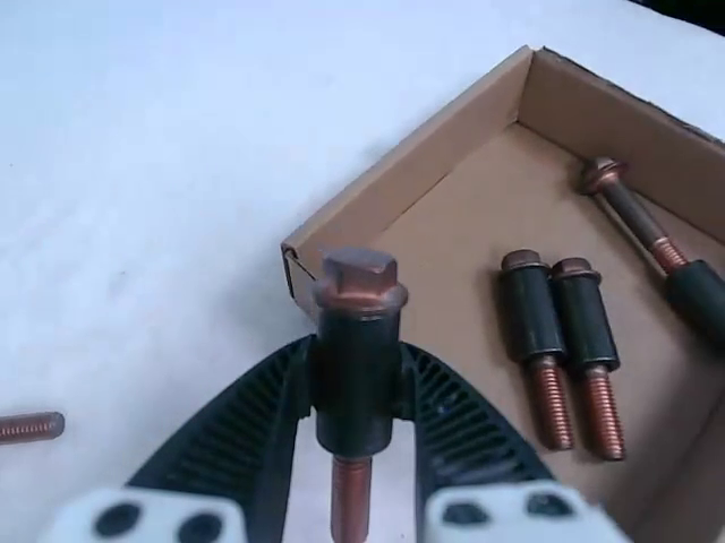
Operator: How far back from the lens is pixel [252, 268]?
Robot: about 221mm
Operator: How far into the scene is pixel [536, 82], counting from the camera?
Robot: about 243mm
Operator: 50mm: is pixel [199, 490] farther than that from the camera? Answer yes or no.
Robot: yes
